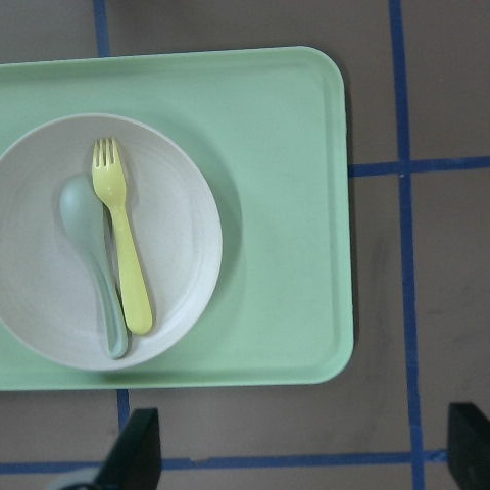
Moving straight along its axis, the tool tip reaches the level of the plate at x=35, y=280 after 242mm.
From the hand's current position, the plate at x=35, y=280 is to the left.
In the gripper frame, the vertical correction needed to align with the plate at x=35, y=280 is 4mm up.
